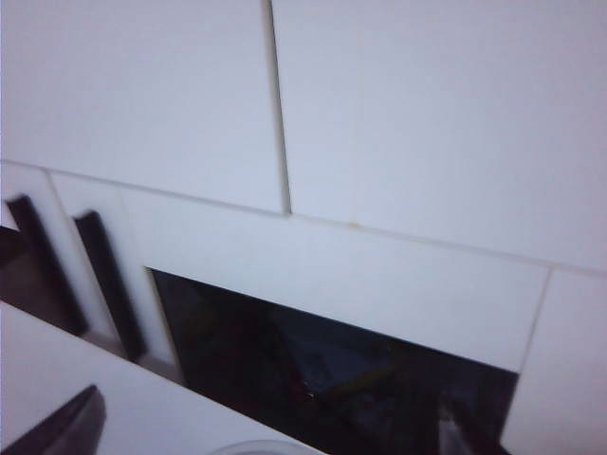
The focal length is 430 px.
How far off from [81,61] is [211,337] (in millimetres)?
208

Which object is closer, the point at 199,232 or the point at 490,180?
the point at 490,180

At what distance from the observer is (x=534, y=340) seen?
209mm

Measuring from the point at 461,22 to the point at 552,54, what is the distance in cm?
3.3

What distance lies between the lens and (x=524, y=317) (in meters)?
0.205

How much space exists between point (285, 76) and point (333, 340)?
164mm

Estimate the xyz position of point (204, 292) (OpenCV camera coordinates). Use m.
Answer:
(-0.075, 0.048, 0.309)

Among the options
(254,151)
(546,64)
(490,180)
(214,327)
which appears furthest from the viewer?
(214,327)

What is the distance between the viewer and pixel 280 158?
0.715 feet

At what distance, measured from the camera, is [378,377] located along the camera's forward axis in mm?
273

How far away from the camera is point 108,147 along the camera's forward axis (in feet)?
0.884

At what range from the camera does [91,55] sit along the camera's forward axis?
0.777ft

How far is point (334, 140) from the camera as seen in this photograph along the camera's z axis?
0.200 m

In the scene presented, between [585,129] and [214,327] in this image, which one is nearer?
[585,129]

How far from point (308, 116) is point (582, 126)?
0.356 feet

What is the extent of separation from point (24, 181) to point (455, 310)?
32.4 centimetres

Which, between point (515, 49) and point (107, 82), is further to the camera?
point (107, 82)

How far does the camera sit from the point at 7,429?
0.856 ft

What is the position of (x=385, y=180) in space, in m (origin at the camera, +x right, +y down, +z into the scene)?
(0.035, -0.021, 0.199)

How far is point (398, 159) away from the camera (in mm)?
191

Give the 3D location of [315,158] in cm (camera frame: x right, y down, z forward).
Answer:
(0.3, -3.3, 20.9)

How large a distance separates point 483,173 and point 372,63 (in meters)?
0.064

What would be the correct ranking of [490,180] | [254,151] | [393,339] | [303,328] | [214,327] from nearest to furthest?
[490,180] < [254,151] < [393,339] < [303,328] < [214,327]
